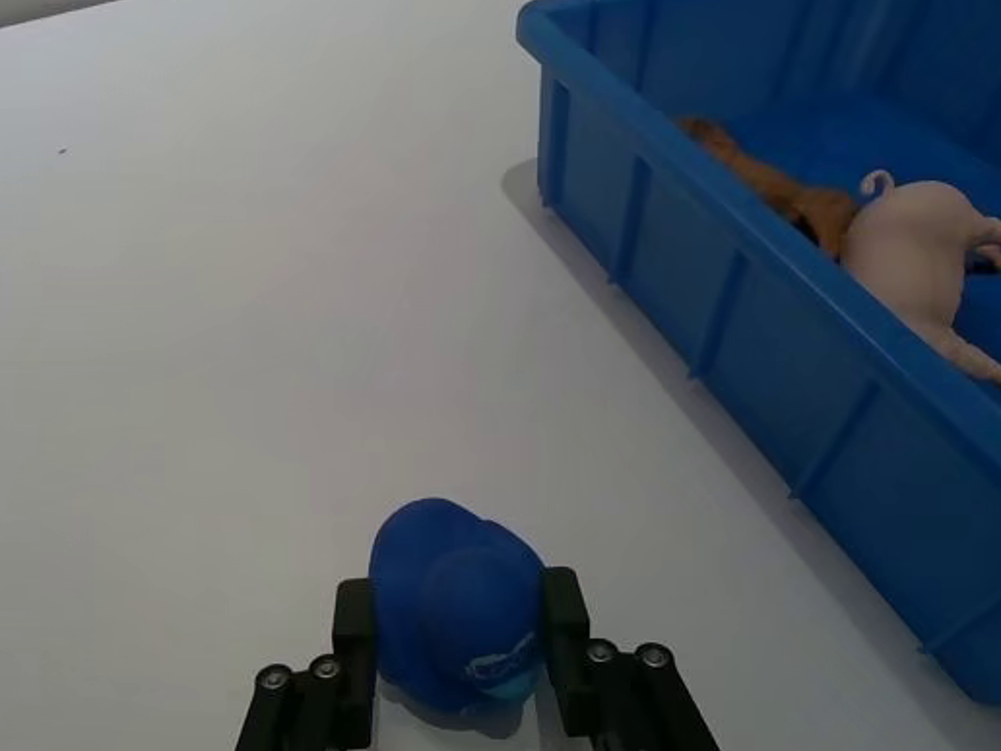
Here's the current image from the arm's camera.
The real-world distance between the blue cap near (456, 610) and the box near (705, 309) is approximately 5 in.
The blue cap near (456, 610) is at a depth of 6 in.
